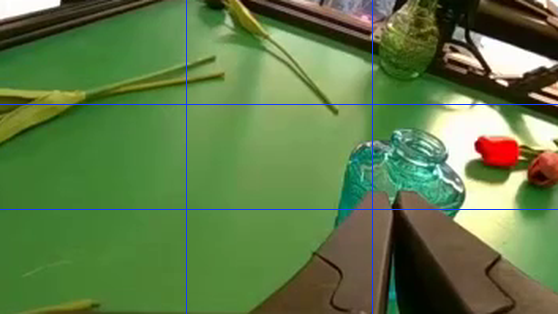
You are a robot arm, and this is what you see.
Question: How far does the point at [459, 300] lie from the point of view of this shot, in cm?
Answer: about 6.2 cm

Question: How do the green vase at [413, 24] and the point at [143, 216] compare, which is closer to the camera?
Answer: the point at [143, 216]

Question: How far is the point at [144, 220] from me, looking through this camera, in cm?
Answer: about 32.7 cm

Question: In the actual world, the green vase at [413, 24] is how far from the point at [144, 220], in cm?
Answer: about 45.1 cm

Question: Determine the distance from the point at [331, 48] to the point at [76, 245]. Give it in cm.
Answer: about 47.5 cm

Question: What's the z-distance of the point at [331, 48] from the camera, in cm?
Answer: about 69.1 cm

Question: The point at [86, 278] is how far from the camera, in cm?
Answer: about 28.0 cm

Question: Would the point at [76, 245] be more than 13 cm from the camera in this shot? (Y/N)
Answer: Y

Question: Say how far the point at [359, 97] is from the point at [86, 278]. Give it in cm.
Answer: about 37.1 cm

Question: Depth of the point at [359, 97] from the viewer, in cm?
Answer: about 57.1 cm

